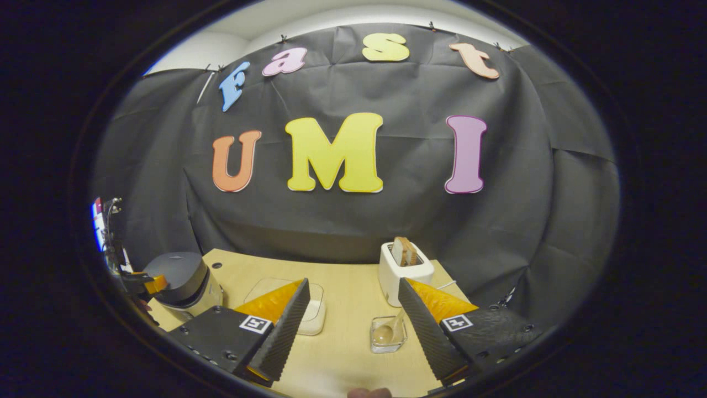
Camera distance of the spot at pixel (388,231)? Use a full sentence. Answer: The distance from the camera to the spot at pixel (388,231) is 63 cm.
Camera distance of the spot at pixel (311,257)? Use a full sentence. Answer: The distance from the camera to the spot at pixel (311,257) is 73 cm.
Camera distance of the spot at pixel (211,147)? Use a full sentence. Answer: The distance from the camera to the spot at pixel (211,147) is 64 cm.
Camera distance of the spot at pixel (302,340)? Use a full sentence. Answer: The distance from the camera to the spot at pixel (302,340) is 34 cm.
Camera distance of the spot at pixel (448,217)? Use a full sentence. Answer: The distance from the camera to the spot at pixel (448,217) is 58 cm.
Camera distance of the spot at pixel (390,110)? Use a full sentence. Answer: The distance from the camera to the spot at pixel (390,110) is 50 cm.
